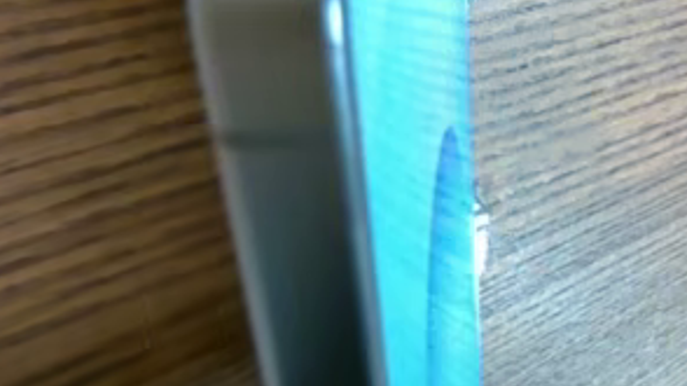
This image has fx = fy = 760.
Q: How far does the camera sit from the spot at pixel (x=31, y=277)?
Options: 4.8 cm | 16.5 cm | 8.9 cm
A: 8.9 cm
Q: Judging from the image, how far is the spot at pixel (x=120, y=139) from the spot at pixel (x=526, y=305)?
Options: 4.8 cm | 2.9 cm | 1.7 cm | 8.0 cm
A: 8.0 cm
Q: Pick the farther one: the spot at pixel (x=157, y=258) or the spot at pixel (x=526, y=305).
Options: the spot at pixel (x=526, y=305) | the spot at pixel (x=157, y=258)
A: the spot at pixel (x=526, y=305)
Q: Straight-line distance, the spot at pixel (x=657, y=340) to the spot at pixel (x=674, y=200)?
Options: 5.2 cm | 3.6 cm
A: 3.6 cm
Q: Camera-to-spot at pixel (x=120, y=139) range?
Options: 4.0 cm | 13.3 cm | 6.0 cm | 8.9 cm
A: 8.9 cm
Q: From the camera's viewpoint, is the spot at pixel (x=657, y=340) closer in than the spot at pixel (x=440, y=45)?
Options: Yes | No
A: No
